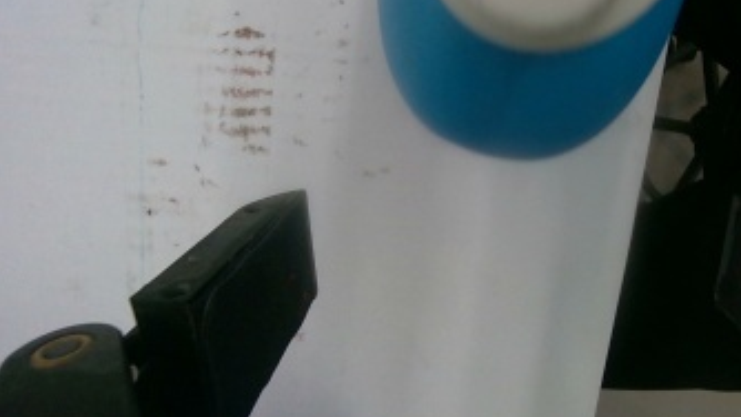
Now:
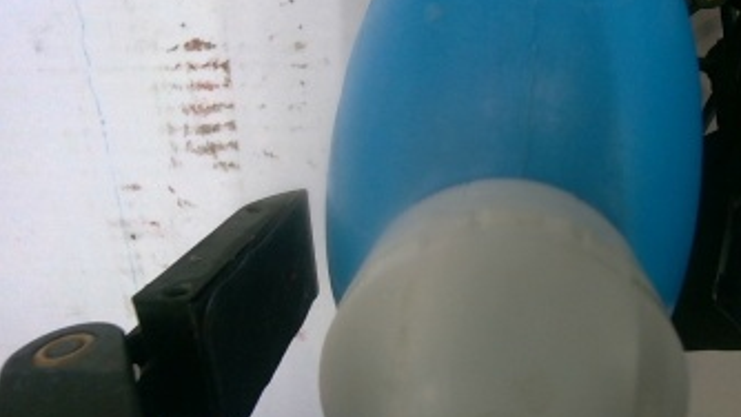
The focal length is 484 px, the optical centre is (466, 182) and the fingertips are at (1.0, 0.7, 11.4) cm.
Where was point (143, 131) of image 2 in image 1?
[179, 109]
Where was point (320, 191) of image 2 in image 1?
[343, 183]
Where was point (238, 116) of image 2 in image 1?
[275, 103]
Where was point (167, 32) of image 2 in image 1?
[221, 18]
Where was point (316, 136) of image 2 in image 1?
[346, 128]
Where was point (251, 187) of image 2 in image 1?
[276, 172]
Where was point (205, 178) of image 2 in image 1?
[232, 159]
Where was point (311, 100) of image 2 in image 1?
[347, 94]
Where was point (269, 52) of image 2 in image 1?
[314, 46]
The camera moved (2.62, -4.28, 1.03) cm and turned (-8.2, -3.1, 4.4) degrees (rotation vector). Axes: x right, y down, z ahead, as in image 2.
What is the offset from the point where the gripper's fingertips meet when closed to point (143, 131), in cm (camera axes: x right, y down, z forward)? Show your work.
Match in image 1: (179, 109)
Lens distortion: small
Without the rotation = (179, 109) rotated by (8.2, 3.1, -4.4) degrees = (198, 61)
Shift in y = 61 - 131 = -70 px
Pixels from centre = 61 - 182 = -121 px
Depth = (focal length * move down - pixels from centre * move ahead) / shift = (484 * (-4.28) - (-121) * 1.03) / (-70) = (-2071.52 - (-124.63)) / (-70) = -1946.89 / (-70) = 27.8 cm
Right of the camera ≈ -18.8 cm
Down from the camera ≈ -3.0 cm
Offset = (right, down, depth) - fingertips = (-18.8, -3.0, 27.8) - (1.0, 0.7, 11.4) = (-19.8, -3.7, 16.4) cm
Between the fingers? no
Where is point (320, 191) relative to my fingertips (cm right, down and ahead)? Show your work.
Match in image 1: (343, 183)
Lens distortion: small
Without the rotation = (343, 183) rotated by (8.2, 3.1, -4.4) degrees = (367, 122)
Shift in y = 122 - 191 = -69 px
Pixels from centre = 122 - 182 = -60 px
Depth = (focal length * move down - pixels from centre * move ahead) / shift = (484 * (-4.28) - (-60) * 1.03) / (-69) = (-2071.52 - (-61.8)) / (-69) = -2009.72 / (-69) = 29.1 cm
Right of the camera = (x - centre x) * depth / focal length = (320 - 466) * 29.1 / 484 = -8.8 cm
Down from the camera = (y - centre y) * depth / focal length = (191 - 182) * 29.1 / 484 = 0.5 cm
Offset = (right, down, depth) - fingertips = (-8.8, 0.5, 29.1) - (1.0, 0.7, 11.4) = (-9.8, -0.2, 17.7) cm
Between the fingers? no
